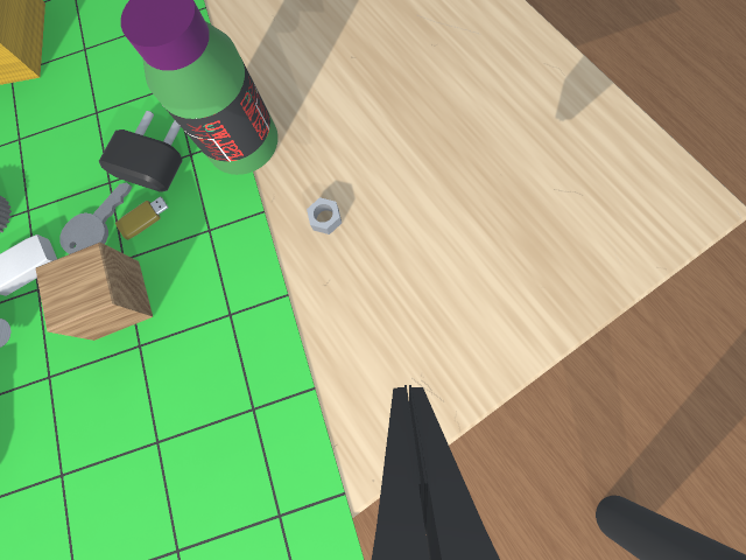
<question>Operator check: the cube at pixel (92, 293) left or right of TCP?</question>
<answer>left</answer>
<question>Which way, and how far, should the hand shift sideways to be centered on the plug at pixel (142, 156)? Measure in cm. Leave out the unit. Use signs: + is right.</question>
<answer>-13.2</answer>
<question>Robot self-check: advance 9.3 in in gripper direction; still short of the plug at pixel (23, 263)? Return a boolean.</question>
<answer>False</answer>
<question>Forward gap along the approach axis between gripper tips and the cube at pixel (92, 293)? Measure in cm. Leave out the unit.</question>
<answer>8.8</answer>
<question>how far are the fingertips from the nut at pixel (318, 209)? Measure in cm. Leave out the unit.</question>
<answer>14.2</answer>
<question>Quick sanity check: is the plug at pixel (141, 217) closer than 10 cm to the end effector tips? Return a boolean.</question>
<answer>False</answer>
